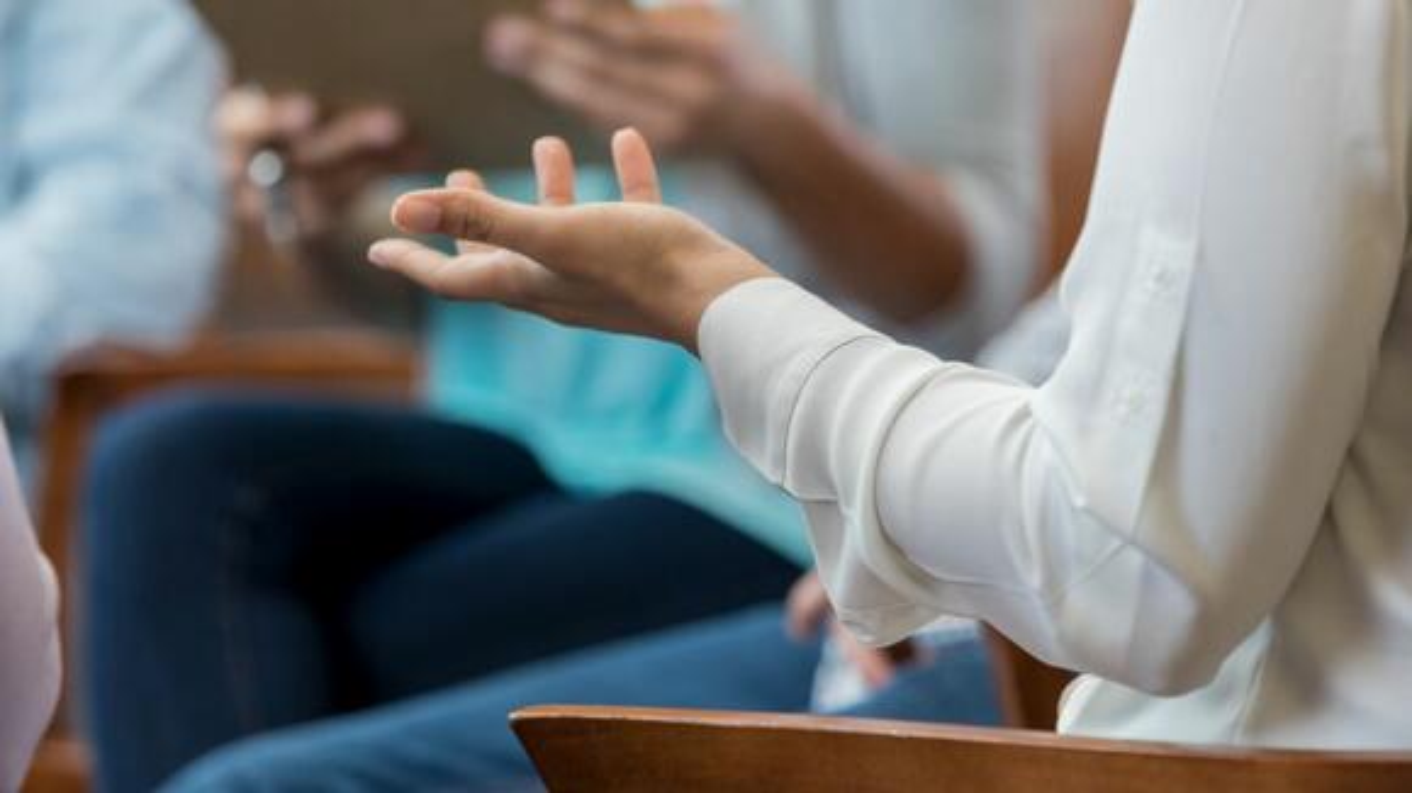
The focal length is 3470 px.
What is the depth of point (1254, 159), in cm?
140.8
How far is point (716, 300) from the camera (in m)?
1.53
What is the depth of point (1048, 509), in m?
1.46
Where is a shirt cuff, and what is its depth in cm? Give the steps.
Pixel: (768, 361)
Opposite edges: (746, 458), (787, 280)
Span in the image = √((787 - 746)² + (458 - 280)²) = 183 px
True span ≈ 8.0 cm
Depth = focal length × true span / span in the image = 3470 × 8.0 / 183 = 151.7 cm
